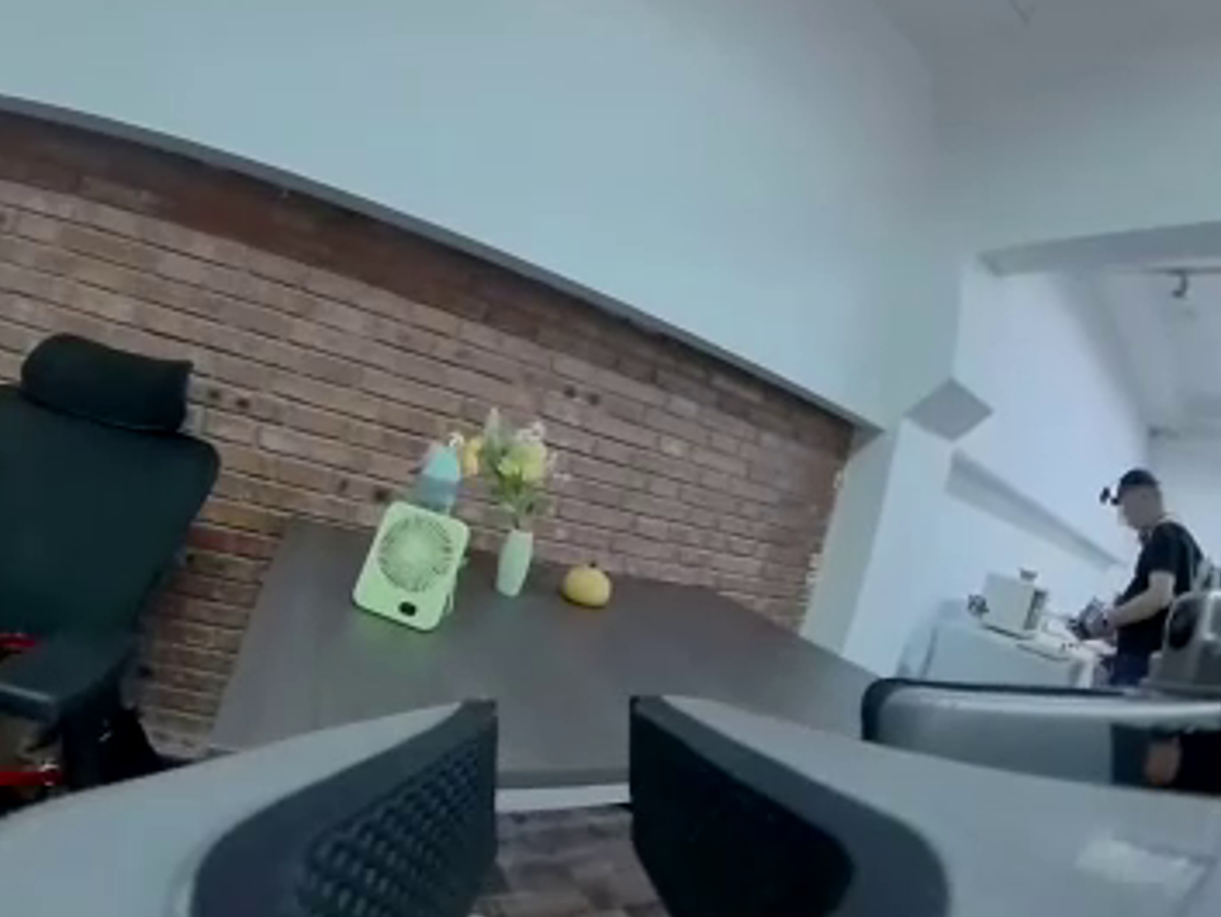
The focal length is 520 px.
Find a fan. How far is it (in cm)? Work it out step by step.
Position in the image: (416, 562)
Opposite edges: (370, 551), (456, 580)
Span in pixels = sqrt((456 - 370)^2 + (580 - 551)^2) = 91 px
Actual span: about 13.6 cm
Distance = focal length * actual span / span in pixels = 520 * 13.6 / 91 = 77.7 cm
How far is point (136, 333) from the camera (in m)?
0.884
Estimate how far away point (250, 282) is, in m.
0.980
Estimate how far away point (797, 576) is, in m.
1.773
